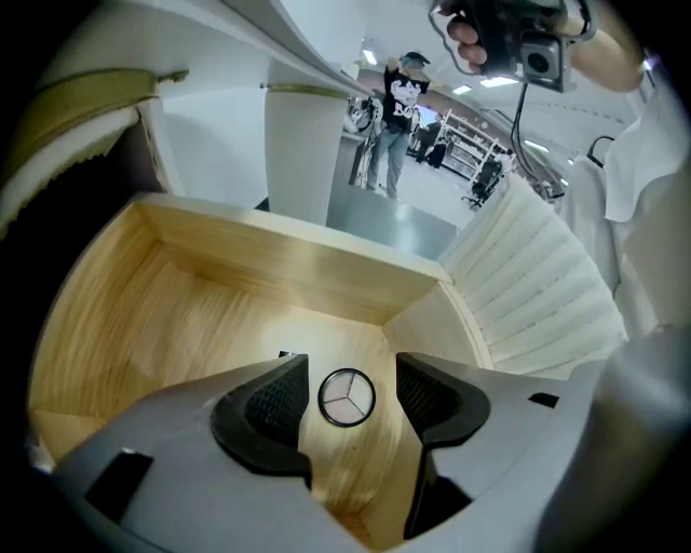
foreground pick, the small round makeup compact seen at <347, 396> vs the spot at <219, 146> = small round makeup compact seen at <347, 396>
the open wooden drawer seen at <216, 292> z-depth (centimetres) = 15.0
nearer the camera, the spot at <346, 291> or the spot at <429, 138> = spot at <346, 291>
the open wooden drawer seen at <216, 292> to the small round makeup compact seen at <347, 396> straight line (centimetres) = 17.2
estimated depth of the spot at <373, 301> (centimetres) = 14.0
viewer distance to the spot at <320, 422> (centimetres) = 11.3
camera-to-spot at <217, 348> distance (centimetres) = 12.2
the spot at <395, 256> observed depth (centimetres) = 10.4
